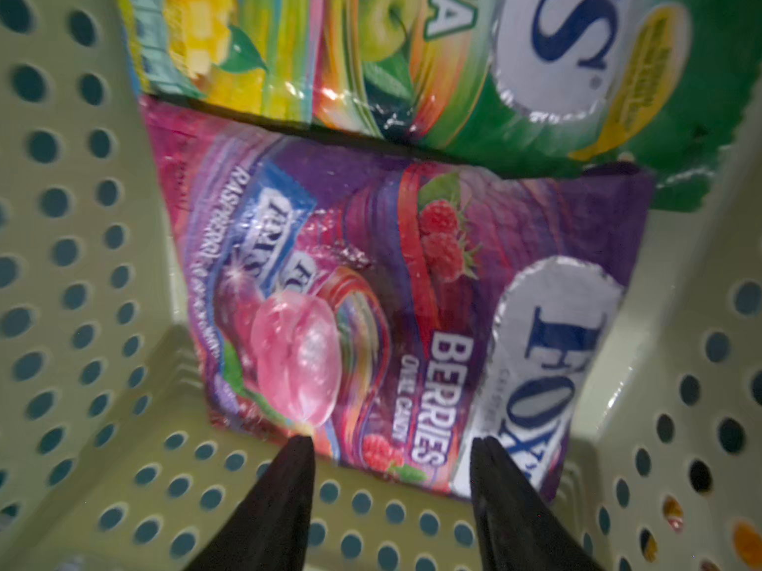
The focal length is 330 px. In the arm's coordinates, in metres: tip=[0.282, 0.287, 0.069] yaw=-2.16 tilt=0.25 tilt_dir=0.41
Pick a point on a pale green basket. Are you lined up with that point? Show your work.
Pale green basket: at (85, 458)
Where the gripper would land: (396, 416)
Error right in the image ≈ -0.116 m
Error up in the image ≈ -0.027 m
Image right, in the arm's axes = (cos(yaw), sin(yaw)) = (cos(-2.16), sin(-2.16)) = (-0.556, -0.831)
Image up, in the arm's axes = (-sin(yaw), cos(yaw)) = (0.831, -0.556)
Move = error right × image right + error up × image up = -0.116 × (-0.556, -0.831) + (-0.027) × (0.831, -0.556) = (0.042, 0.111) m
Target = tip + move = (0.282, 0.287) + (0.042, 0.111) = (0.324, 0.398) m
Distance to move = √(0.042² + 0.111²) = 0.119 m
Lined up (within 0.02 m)? 0.119 ≥ 0.02, so no
